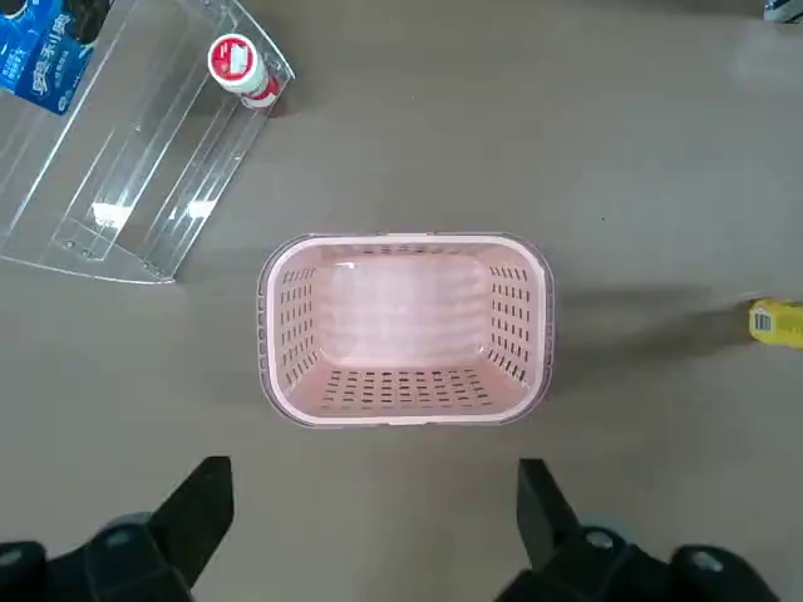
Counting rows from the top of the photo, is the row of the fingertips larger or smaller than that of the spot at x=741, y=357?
larger
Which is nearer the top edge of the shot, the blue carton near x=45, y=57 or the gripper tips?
the blue carton near x=45, y=57
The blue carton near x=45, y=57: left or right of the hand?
left
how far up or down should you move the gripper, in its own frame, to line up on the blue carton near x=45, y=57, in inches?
up by 8.7 in
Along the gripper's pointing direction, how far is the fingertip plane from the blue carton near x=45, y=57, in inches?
roughly 10.1 in
